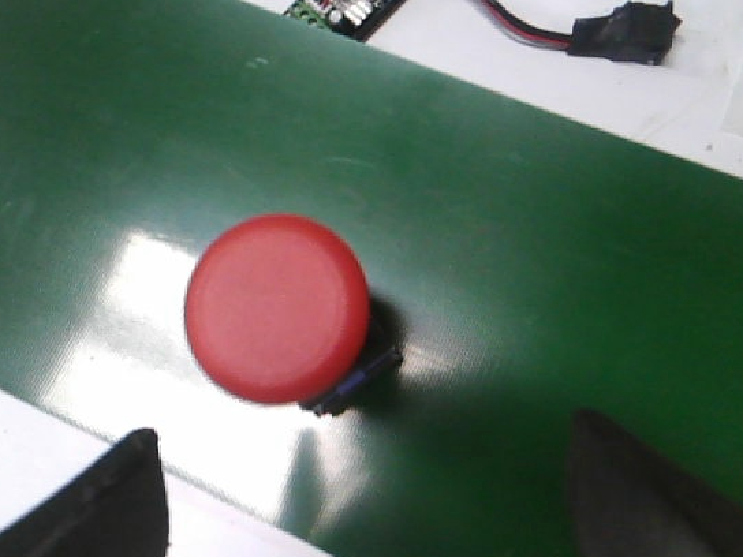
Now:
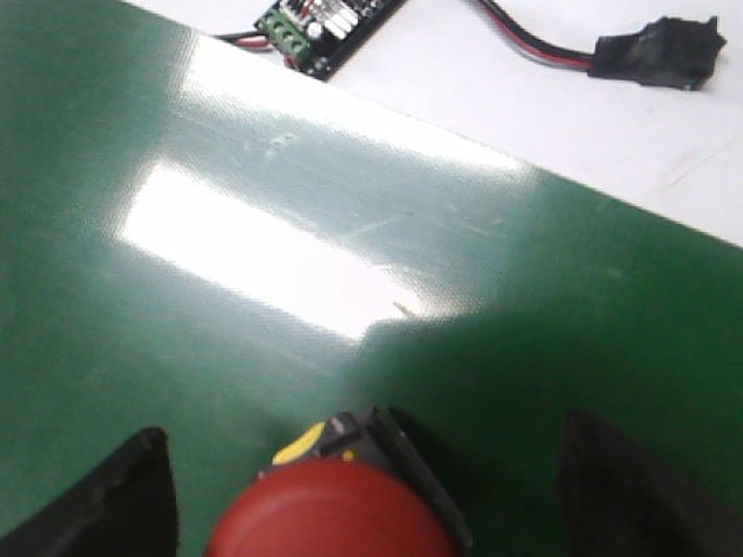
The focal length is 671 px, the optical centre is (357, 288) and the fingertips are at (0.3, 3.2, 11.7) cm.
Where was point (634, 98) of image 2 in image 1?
[606, 73]
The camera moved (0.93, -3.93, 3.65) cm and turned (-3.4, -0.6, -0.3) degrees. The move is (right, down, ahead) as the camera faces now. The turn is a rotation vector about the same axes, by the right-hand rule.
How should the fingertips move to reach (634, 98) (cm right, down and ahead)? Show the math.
In image 1: (606, 73)
Lens distortion: small
With the camera's turn undone = (606, 73) rotated by (3.4, 0.6, 0.3) degrees = (621, 29)
Shift in y = 29 - 98 = -69 px
Pixels from centre = 29 - 288 = -259 px
Depth = (focal length * move down - pixels from centre * move ahead) / shift = (671 * (-3.93) - (-259) * 3.65) / (-69) = (-2637.03 - (-945.35)) / (-69) = -1691.68 / (-69) = 24.5 cm
Right of the camera = (x - centre x) * depth / focal length = (634 - 357) * 24.5 / 671 = 10.1 cm
Down from the camera = (y - centre y) * depth / focal length = (98 - 288) * 24.5 / 671 = -6.9 cm
From the fingertips = (right, down, depth) - fingertips = (10.1, -6.9, 24.5) - (0.3, 3.2, 11.7) = (9.8, -10.1, 12.8) cm
Would the fingertips close on that exact spot? no
